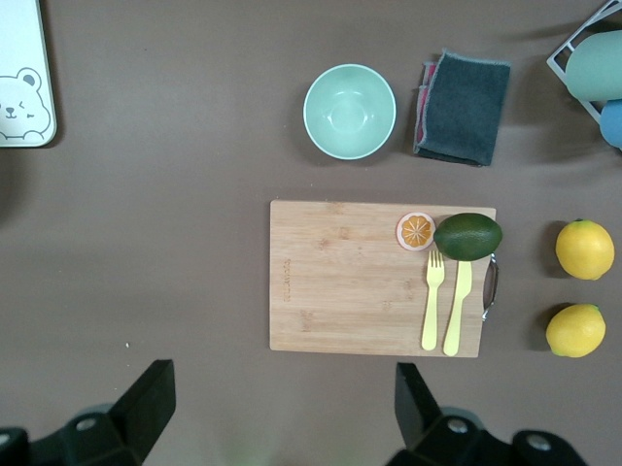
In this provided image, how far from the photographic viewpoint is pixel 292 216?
553 millimetres

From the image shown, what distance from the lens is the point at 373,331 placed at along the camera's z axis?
583mm

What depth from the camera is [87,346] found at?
2.029 feet

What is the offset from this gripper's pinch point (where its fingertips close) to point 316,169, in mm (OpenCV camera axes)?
(15, -156, 389)

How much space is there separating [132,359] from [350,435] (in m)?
0.39

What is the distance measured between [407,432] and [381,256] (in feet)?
1.44

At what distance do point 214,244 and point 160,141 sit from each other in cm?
17.2

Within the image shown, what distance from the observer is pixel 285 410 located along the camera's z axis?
629 mm

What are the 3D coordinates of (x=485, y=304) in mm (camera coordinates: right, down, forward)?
(263, 107, 573)

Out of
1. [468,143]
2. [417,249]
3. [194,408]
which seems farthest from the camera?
[194,408]

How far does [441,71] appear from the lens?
1.661 ft

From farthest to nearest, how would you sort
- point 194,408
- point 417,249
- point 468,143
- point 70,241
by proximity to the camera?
1. point 194,408
2. point 70,241
3. point 417,249
4. point 468,143

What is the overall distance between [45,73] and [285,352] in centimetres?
55.0

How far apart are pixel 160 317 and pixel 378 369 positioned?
0.36 meters

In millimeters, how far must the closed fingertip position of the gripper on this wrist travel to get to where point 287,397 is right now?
508

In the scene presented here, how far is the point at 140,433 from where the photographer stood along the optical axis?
0.12 meters

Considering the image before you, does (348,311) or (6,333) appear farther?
(6,333)

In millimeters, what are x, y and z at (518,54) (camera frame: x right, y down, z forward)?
(283, -248, 514)

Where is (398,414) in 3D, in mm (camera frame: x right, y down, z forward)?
(32, 68, 141)

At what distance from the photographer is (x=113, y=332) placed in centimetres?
61.3

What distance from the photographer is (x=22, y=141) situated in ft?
1.82

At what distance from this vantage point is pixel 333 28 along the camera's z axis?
0.52m

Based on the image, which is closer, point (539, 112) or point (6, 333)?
point (539, 112)

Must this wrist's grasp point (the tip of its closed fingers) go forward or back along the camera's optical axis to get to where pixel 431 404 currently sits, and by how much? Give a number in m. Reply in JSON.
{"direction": "back", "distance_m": 0.048}

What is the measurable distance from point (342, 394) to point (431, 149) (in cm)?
41.2

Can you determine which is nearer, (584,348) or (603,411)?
(584,348)

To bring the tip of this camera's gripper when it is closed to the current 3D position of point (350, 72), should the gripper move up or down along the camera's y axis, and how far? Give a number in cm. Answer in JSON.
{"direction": "up", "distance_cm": 27.1}
